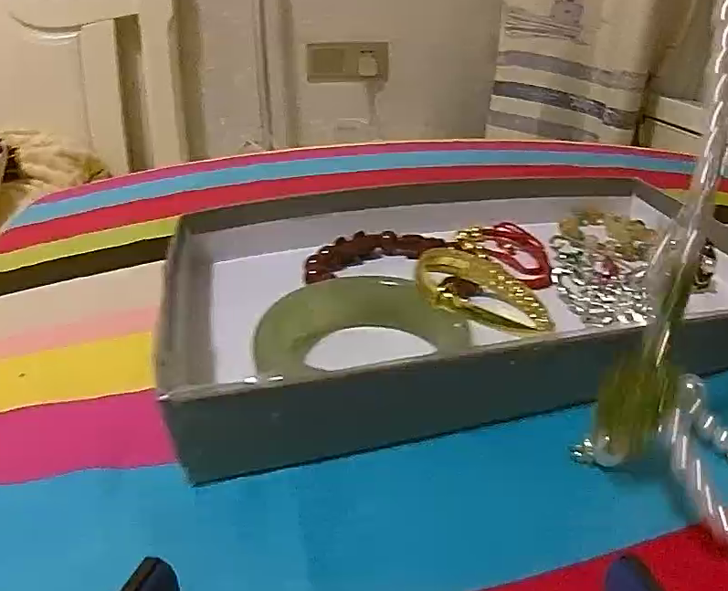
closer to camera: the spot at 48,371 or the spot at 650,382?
the spot at 650,382
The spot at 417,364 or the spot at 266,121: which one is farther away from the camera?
the spot at 266,121
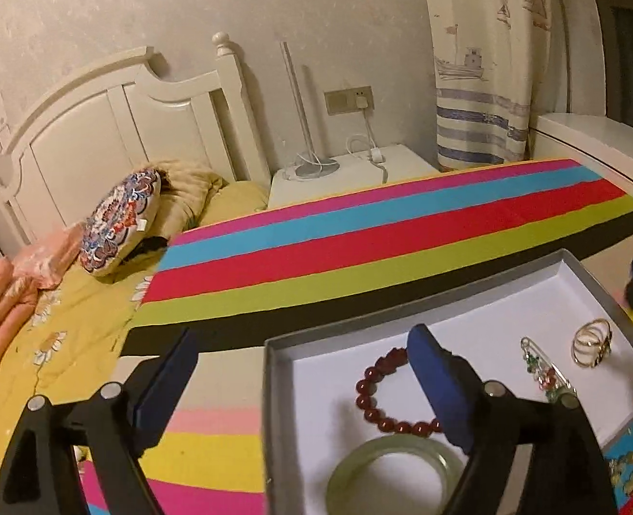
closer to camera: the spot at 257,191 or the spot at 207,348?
the spot at 207,348
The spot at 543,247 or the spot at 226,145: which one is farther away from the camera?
the spot at 226,145
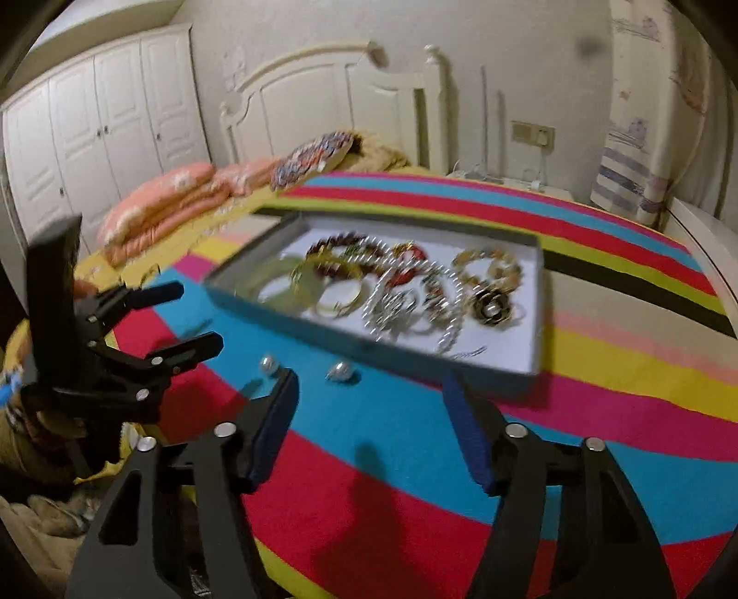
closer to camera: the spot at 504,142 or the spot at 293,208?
the spot at 293,208
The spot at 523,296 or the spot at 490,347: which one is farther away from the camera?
the spot at 523,296
